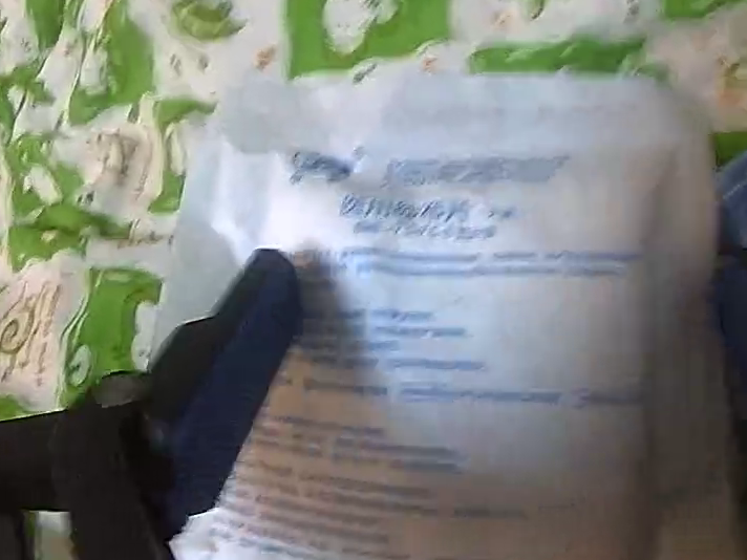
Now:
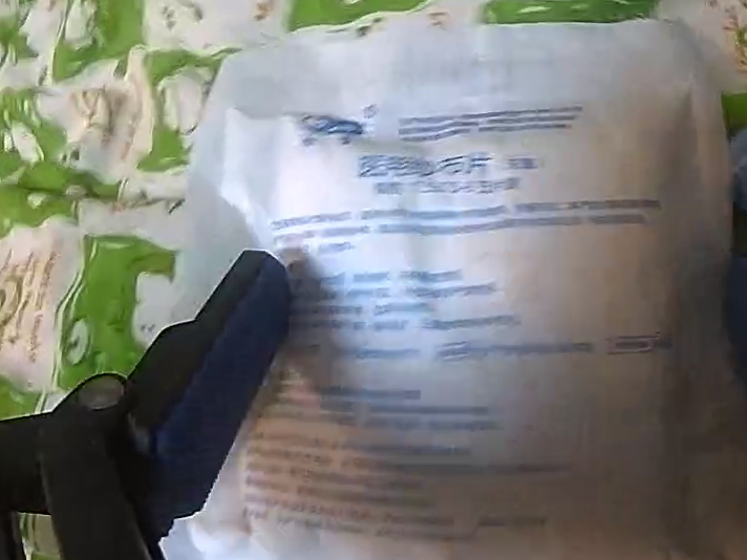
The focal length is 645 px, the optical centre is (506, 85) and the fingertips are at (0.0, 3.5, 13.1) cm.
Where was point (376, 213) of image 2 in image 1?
[354, 252]
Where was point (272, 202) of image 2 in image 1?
[259, 236]
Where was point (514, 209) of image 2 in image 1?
[491, 257]
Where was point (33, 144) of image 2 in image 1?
[50, 185]
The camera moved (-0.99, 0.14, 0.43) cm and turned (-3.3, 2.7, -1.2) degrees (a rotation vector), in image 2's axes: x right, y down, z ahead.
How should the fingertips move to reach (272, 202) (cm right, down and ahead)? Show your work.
In image 1: (259, 236)
Lens distortion: too large to triangulate
Estimated depth ≈ 11.8 cm
Right of the camera ≈ -4.5 cm
Down from the camera ≈ 2.3 cm
From the fingertips = (right, down, depth) - fingertips = (-4.5, 2.3, 11.8) - (0.0, 3.5, 13.1) = (-4.5, -1.2, -1.3) cm
Would the fingertips close on that exact spot? maybe
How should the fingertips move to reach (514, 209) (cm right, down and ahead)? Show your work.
In image 1: (491, 257)
Lens distortion: small
Corrected for the turn = (491, 257) rotated by (3.3, -2.7, 1.2) degrees = (458, 217)
Shift in x = 458 - 514 = -56 px
Pixels from centre = 458 - 506 = -48 px
Depth = (focal length · move right - pixels from centre · move ahead) / shift = (645 · (-0.99) - (-48) · 0.43) / (-56) = (-638.55 - (-20.64)) / (-56) = -617.91 / (-56) = 11.0 cm
Right of the camera = (x - centre x) · depth / focal length = (514 - 506) · 11.0 / 645 = 0.1 cm
Down from the camera = (y - centre y) · depth / focal length = (209 - 85) · 11.0 / 645 = 2.1 cm
From the fingertips = (right, down, depth) - fingertips = (0.1, 2.1, 11.0) - (0.0, 3.5, 13.1) = (0.1, -1.4, -2.1) cm
Would the fingertips close on that exact spot? no
